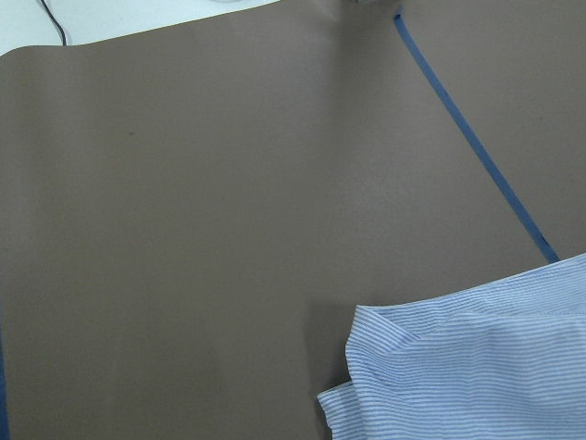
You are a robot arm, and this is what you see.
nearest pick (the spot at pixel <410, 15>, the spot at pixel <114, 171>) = the spot at pixel <114, 171>
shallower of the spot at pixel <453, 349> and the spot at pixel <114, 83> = the spot at pixel <453, 349>
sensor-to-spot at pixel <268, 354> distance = 11.4 in
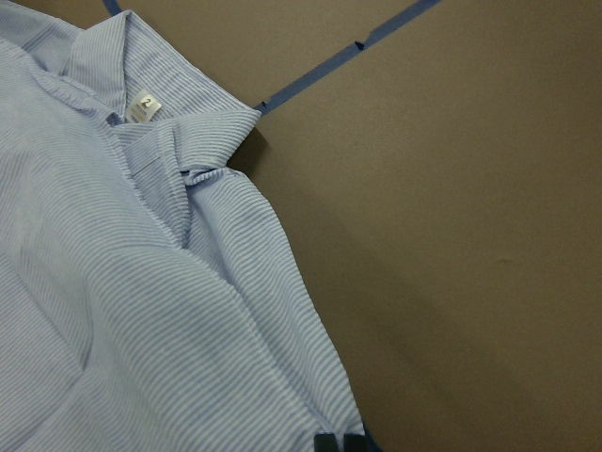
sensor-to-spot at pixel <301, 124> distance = 10.9 in
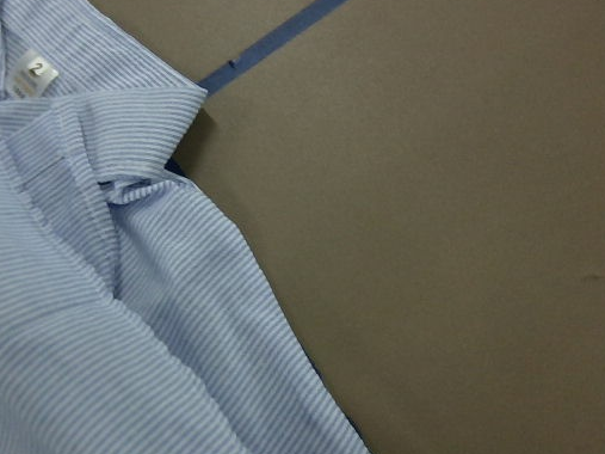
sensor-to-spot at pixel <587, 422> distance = 7.4 in
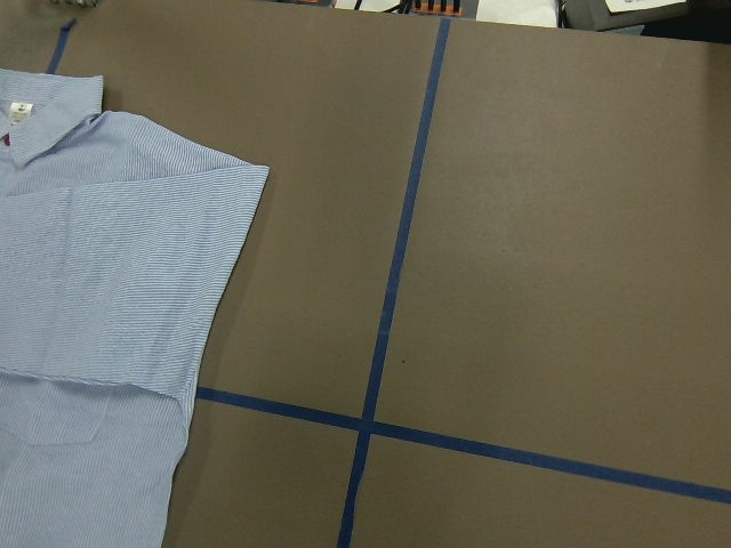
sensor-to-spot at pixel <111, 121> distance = 20.5 in
